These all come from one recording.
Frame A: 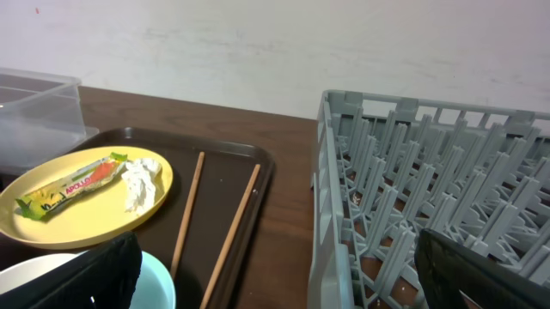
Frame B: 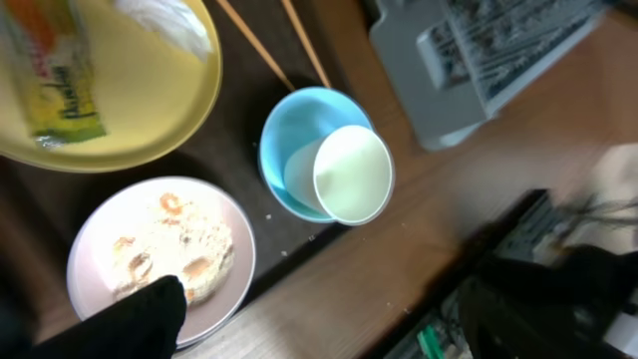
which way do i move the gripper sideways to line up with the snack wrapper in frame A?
Left.

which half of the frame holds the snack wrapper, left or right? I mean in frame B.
Left.

